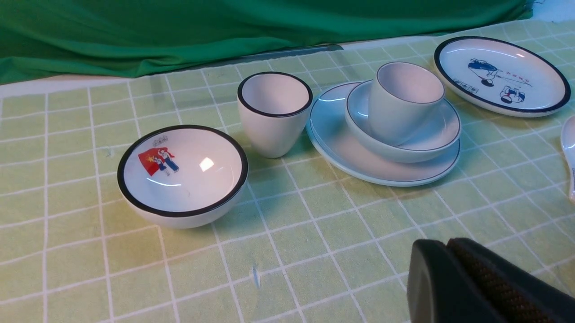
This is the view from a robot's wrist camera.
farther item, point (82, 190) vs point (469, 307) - point (82, 190)
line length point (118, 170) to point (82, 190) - 7 cm
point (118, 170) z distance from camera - 35 cm
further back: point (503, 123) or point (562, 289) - point (503, 123)
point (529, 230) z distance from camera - 41 cm
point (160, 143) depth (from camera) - 40 cm
